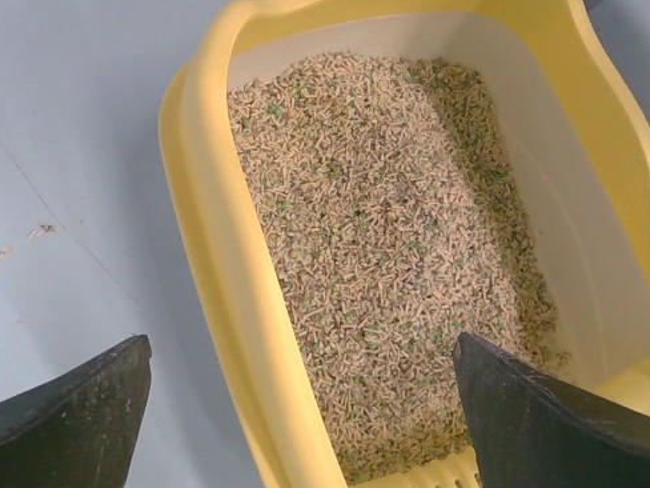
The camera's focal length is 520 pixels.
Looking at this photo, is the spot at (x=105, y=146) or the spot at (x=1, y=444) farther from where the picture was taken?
spot at (x=105, y=146)
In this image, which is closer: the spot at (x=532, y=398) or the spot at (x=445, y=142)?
spot at (x=532, y=398)
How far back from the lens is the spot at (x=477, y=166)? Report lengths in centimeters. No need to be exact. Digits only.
42
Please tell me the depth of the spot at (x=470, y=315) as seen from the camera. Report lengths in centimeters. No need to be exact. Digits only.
38
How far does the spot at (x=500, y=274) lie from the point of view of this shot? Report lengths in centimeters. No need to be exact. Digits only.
39
